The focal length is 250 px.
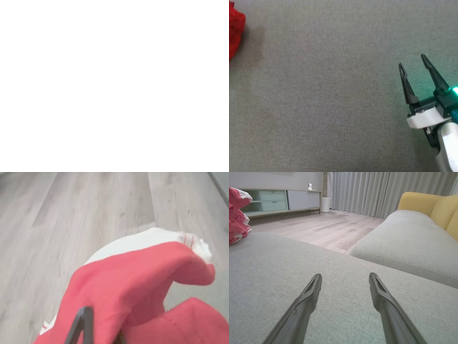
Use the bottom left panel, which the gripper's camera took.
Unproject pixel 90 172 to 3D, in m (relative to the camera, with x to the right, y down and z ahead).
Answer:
(-0.176, -0.609, 1.892)

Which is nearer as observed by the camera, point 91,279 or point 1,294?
point 91,279

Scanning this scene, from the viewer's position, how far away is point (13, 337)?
864mm

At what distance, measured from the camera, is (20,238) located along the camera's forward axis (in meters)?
1.47

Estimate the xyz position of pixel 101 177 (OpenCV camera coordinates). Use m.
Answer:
(-0.091, -0.530, 1.744)

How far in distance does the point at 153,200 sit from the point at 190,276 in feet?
3.95

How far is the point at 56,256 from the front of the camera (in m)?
1.19

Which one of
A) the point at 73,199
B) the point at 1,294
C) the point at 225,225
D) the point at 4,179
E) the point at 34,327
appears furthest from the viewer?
the point at 4,179

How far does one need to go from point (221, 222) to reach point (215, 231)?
0.06 m

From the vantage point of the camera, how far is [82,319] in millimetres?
91

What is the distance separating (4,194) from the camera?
7.491 ft

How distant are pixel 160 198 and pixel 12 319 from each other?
0.88 m

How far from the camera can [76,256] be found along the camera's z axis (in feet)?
3.71

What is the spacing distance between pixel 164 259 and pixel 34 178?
242.6cm

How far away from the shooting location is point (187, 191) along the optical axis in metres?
1.24

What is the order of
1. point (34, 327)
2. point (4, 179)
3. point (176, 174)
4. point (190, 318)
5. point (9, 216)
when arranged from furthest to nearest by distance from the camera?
point (4, 179) > point (9, 216) > point (176, 174) > point (34, 327) > point (190, 318)

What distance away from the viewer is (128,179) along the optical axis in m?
1.58

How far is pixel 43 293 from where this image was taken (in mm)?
1007

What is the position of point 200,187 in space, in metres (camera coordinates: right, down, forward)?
(0.392, -0.322, 1.234)

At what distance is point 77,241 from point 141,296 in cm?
114.9

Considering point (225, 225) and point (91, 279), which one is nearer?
point (91, 279)

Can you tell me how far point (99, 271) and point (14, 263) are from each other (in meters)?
1.26

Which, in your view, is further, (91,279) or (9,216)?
(9,216)
